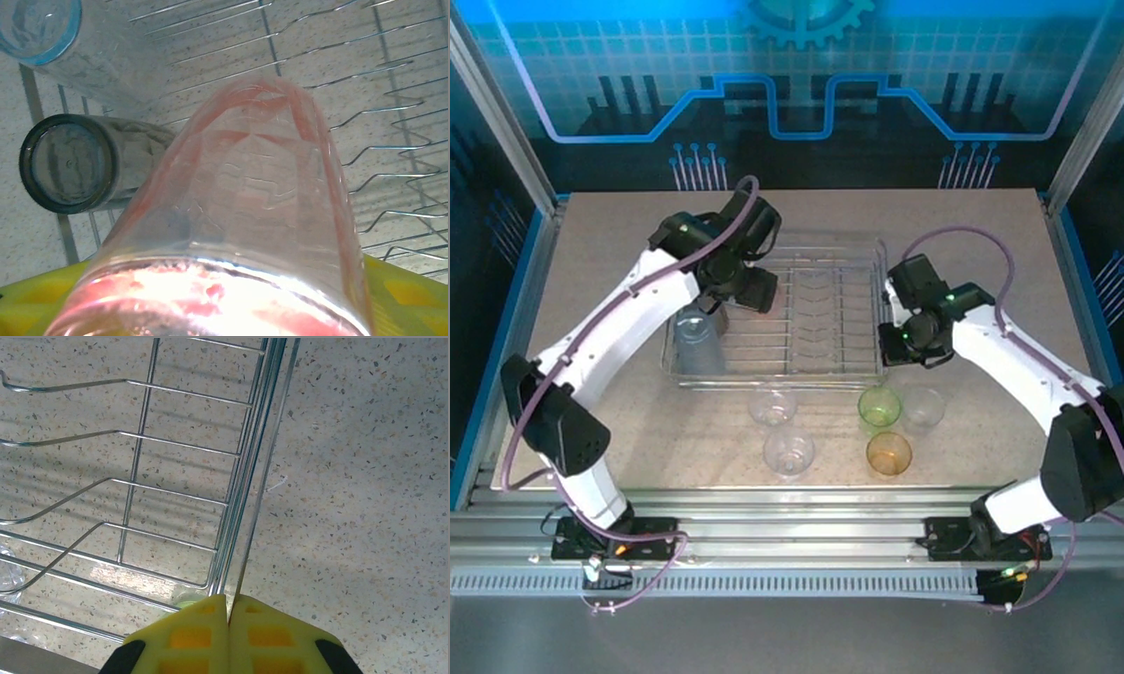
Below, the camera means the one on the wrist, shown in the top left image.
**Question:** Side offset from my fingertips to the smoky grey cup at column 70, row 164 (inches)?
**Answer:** 3.7 left

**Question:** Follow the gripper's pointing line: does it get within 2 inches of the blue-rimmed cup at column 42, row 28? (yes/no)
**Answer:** no

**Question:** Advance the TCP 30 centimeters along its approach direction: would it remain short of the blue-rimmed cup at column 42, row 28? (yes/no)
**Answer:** no

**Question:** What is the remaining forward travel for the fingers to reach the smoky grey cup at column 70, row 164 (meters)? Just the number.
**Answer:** 0.075

